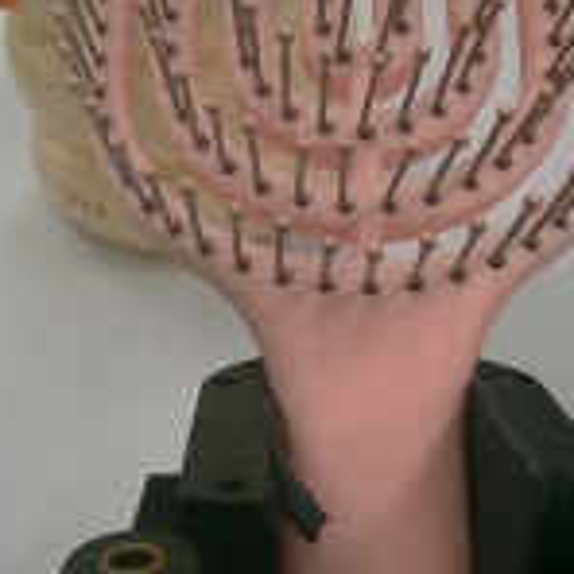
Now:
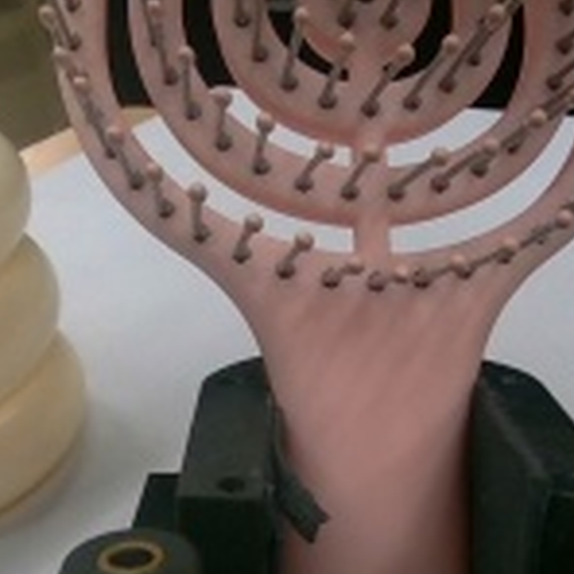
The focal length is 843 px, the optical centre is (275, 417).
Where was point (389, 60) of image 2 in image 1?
moved
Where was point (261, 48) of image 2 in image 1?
moved
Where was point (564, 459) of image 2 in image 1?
on the gripper
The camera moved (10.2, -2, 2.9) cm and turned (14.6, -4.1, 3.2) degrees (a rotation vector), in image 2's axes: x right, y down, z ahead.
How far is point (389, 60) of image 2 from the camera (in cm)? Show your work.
Match in image 1: it moved, so can't triangulate
Depth by eye: about 9.1 cm
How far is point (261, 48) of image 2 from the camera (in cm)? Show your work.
Match in image 1: it moved, so can't triangulate
Depth by eye: about 8.9 cm
